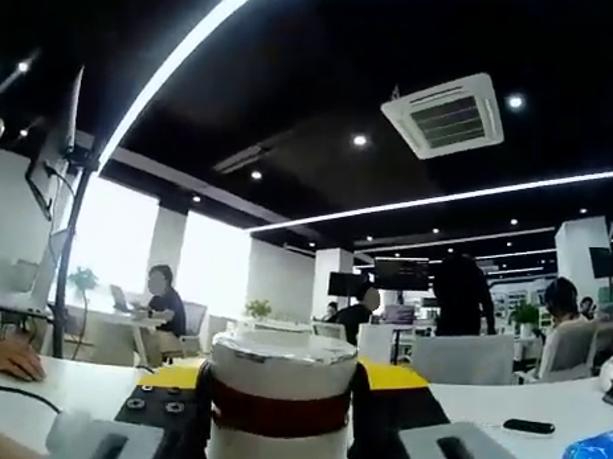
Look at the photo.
Does the cup lid at (282, 364) sit beyond the 0.2 metres mark from the camera?
no
What is the Euclidean distance between pixel (209, 83) and the cup lid at (282, 364)? Tell me briefly.
2.90 metres
what is distance between pixel (197, 102) and pixel (180, 13)
Tell me briefly.
Approximately 1.16 metres.
How far does pixel (160, 169) lie from the point of view of this shot? Answer in a sentence.
It's 3.82 metres away.
Camera-to-pixel (187, 248) range? Answer in a sentence.
It's roughly 4.64 metres from the lens.
I want to know how far pixel (412, 107) is from the camera. Tell me briefly.
Depth: 2.10 metres.
Depth-wise, pixel (197, 102) or pixel (403, 98): which comes first? Answer in a sentence.
Pixel (403, 98) sits closer.
Please tell me whether pixel (180, 13) or pixel (209, 83) is farther from the camera. Answer in a sentence.
Pixel (209, 83), it's more distant.
